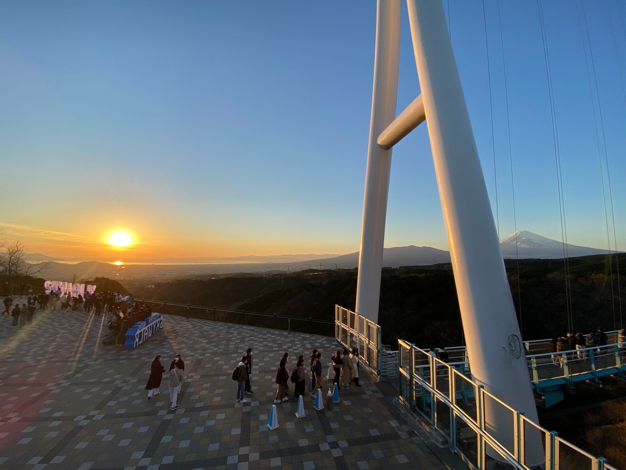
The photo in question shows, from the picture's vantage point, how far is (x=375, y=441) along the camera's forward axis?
641cm

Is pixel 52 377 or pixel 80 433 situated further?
pixel 52 377

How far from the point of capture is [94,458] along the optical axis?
19.1 feet

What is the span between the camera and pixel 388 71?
12.4m

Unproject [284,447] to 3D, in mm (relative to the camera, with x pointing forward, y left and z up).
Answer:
(6211, 627, -4640)

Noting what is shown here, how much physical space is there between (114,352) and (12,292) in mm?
24425

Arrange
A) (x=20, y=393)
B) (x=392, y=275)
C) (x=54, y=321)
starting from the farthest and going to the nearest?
(x=392, y=275), (x=54, y=321), (x=20, y=393)

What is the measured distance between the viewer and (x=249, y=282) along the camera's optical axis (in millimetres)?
64750

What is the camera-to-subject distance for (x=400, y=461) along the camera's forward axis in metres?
5.78

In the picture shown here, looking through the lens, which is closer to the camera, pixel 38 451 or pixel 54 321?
pixel 38 451

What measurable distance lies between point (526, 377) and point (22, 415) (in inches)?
477

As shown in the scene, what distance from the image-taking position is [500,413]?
5.58 metres

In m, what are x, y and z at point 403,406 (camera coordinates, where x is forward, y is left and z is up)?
(7.86, -2.52, -4.75)

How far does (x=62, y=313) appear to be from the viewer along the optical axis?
65.5 feet

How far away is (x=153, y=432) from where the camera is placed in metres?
6.73

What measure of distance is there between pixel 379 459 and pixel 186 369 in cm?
762

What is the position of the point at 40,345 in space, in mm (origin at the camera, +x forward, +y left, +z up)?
(12922, 12406, -5021)

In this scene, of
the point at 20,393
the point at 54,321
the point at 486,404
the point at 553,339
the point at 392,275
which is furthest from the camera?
the point at 392,275

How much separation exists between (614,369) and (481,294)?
1061cm

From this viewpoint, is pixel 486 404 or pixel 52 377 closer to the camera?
pixel 486 404

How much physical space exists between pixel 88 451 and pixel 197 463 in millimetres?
2438

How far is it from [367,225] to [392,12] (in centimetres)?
909

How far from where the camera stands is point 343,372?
354 inches
